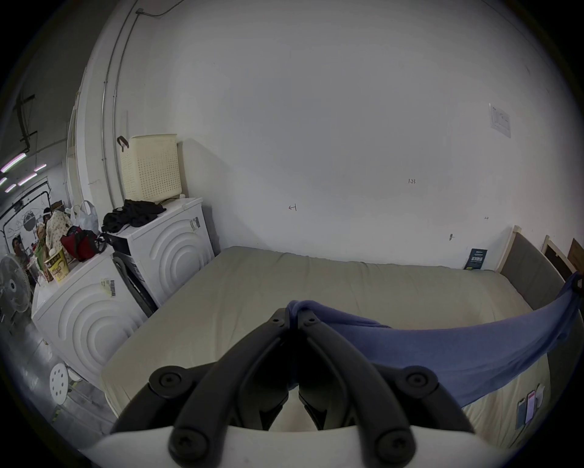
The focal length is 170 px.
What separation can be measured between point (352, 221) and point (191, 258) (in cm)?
100.3

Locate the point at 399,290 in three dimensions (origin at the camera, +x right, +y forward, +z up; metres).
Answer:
(0.505, 0.686, -0.261)

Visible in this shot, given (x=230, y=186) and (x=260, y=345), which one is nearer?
(x=260, y=345)

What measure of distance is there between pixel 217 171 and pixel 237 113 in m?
0.41

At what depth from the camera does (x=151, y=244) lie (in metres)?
0.69

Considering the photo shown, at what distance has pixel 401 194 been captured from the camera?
0.77 m

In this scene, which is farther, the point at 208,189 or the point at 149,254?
the point at 208,189

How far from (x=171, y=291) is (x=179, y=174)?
2.984 feet

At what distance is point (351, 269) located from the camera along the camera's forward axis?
0.86 m

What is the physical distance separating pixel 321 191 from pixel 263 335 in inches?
35.00

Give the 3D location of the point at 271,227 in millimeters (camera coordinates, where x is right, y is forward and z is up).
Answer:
(-131, 1093, 48)

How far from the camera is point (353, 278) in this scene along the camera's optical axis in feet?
2.61

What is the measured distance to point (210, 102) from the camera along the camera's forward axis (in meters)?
0.83

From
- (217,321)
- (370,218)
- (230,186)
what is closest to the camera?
(217,321)

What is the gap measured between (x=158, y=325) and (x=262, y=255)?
26.85 inches

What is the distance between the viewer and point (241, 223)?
1.16m

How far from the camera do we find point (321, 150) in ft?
2.65

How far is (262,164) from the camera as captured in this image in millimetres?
932

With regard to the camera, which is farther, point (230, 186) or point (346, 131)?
point (230, 186)

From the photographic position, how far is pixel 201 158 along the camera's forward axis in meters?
1.03

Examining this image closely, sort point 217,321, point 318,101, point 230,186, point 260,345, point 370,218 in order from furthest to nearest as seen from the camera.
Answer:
point 230,186, point 370,218, point 318,101, point 217,321, point 260,345

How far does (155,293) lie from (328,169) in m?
1.13

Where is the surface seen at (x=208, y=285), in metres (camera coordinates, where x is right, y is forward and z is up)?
(-0.416, 0.772, -0.250)
